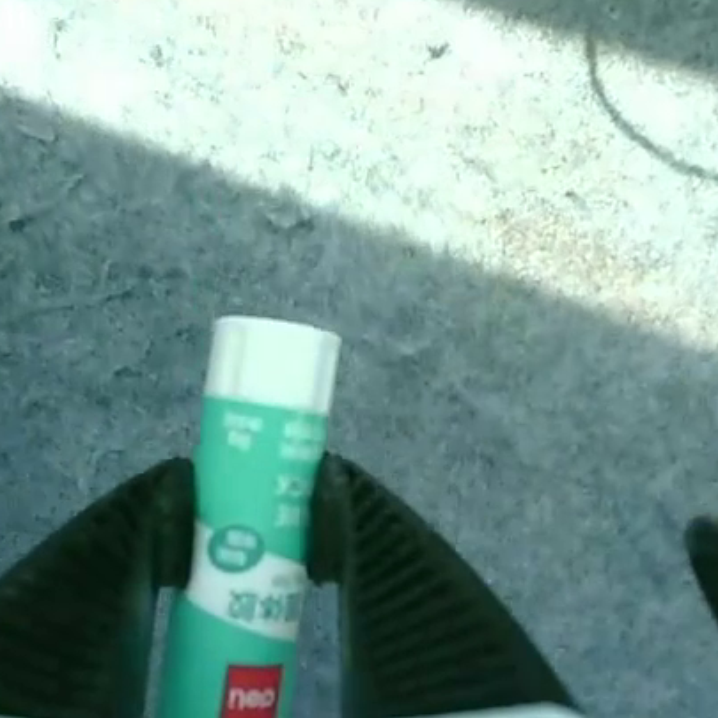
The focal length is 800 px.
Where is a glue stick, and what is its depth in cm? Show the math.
Location: (265, 421)
Opposite edges: (193, 533), (306, 549)
Apparent size = sqrt((306 - 193)^2 + (549 - 533)^2) = 114 px
Physical size ≈ 1.8 cm
Distance = focal length * physical size / apparent size = 800 * 1.8 / 114 = 12.6 cm
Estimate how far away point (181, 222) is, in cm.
23.6
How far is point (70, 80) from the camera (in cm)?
23.1
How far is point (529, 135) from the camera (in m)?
0.230
